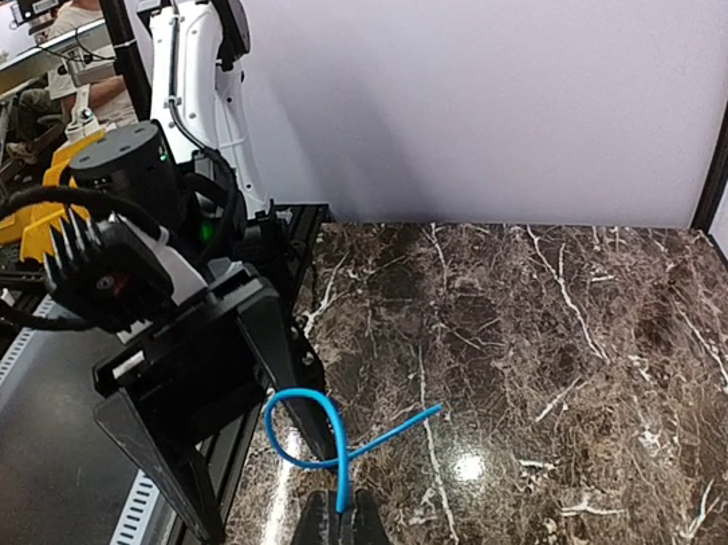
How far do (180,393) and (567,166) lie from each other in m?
0.703

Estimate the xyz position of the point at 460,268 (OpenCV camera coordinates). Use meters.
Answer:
(0.142, -0.006, 0.670)

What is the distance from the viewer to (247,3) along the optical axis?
1.925ft

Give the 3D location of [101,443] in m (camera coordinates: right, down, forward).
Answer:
(-0.328, 0.217, 0.485)

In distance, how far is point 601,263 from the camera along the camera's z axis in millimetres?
649

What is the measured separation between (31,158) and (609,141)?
12.767ft

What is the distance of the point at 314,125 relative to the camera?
2.364ft

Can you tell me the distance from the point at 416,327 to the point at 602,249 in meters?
0.342

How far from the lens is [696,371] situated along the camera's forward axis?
0.482 m

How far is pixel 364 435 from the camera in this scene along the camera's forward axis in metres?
0.485

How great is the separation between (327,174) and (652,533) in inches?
27.76

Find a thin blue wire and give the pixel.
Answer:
(341,476)

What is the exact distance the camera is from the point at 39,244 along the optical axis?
0.634 metres

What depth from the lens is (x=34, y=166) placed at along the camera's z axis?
300.8 centimetres

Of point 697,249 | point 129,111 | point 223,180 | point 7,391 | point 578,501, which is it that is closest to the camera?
point 223,180

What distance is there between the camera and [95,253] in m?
0.135

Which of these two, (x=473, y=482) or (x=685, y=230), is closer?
(x=473, y=482)
